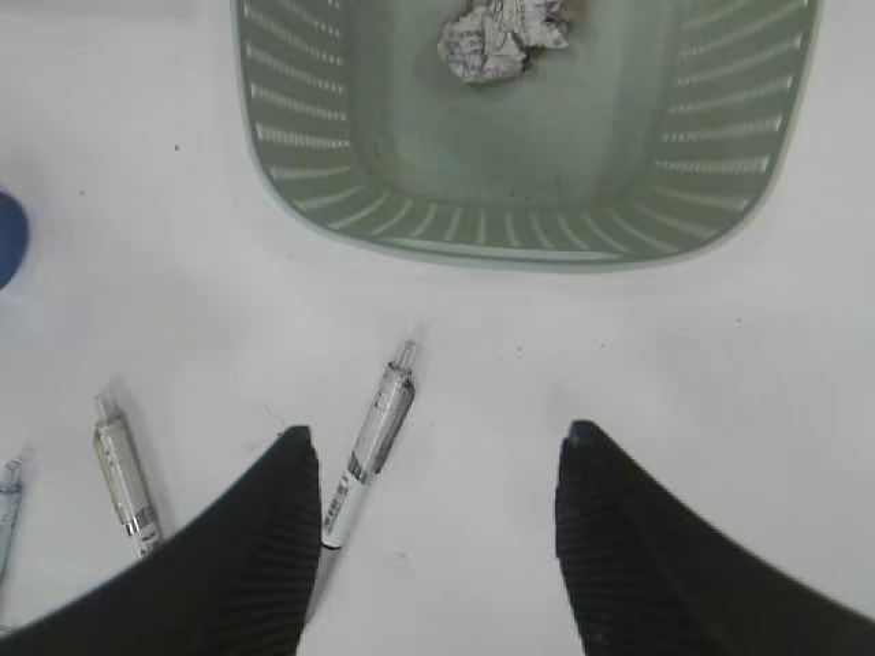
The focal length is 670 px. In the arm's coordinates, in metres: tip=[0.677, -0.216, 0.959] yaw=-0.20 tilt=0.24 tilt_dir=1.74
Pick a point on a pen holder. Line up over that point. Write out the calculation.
Pen holder: pixel (14, 222)
Where the gripper would land: (460, 285)
Offset right in the image ≈ -0.185 m
Offset up in the image ≈ 0.025 m
Image right, in the arm's axes = (cos(yaw), sin(yaw)) = (cos(-0.20), sin(-0.20)) = (0.980, -0.199)
Image up, in the arm's axes = (-sin(yaw), cos(yaw)) = (0.199, 0.980)
Move = offset right * image right + offset up * image up = -0.185 * (0.980, -0.199) + 0.025 * (0.199, 0.980) = (-0.176, 0.061) m
Target = tip + move = (0.677, -0.216) + (-0.176, 0.061) = (0.501, -0.155) m
Length of the move = sqrt((-0.176)^2 + 0.061^2) = 0.186 m
Lined up before moving (within 0.02 m)? 0.186 >= 0.02, so no
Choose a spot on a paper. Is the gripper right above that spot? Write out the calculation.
Paper: pixel (487, 44)
Where the gripper would land: (460, 285)
Offset right in the image ≈ 0.009 m
Offset up in the image ≈ 0.092 m
Image right, in the arm's axes = (cos(yaw), sin(yaw)) = (cos(-0.20), sin(-0.20)) = (0.980, -0.199)
Image up, in the arm's axes = (-sin(yaw), cos(yaw)) = (0.199, 0.980)
Move = offset right * image right + offset up * image up = 0.009 * (0.980, -0.199) + 0.092 * (0.199, 0.980) = (0.027, 0.088) m
Target = tip + move = (0.677, -0.216) + (0.027, 0.088) = (0.704, -0.128) m
Length of the move = sqrt(0.027^2 + 0.088^2) = 0.092 m
Lined up (within 0.02 m)? 0.092 >= 0.02, so no
